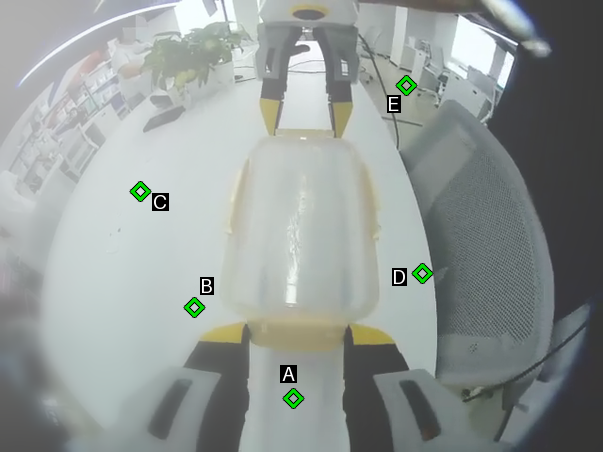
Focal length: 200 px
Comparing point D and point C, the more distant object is point C.
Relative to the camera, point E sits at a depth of 95.8 in.
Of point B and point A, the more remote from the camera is point B.
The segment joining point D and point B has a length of 13.0 in.
